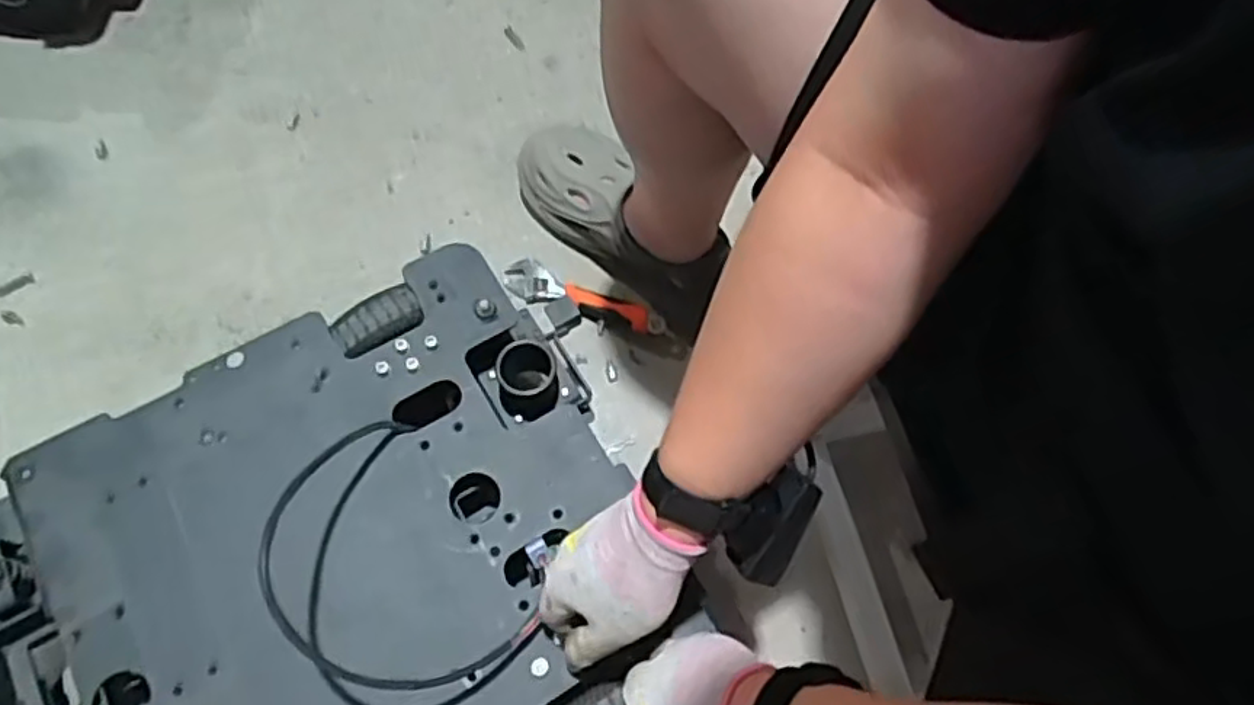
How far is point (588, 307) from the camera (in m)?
0.901
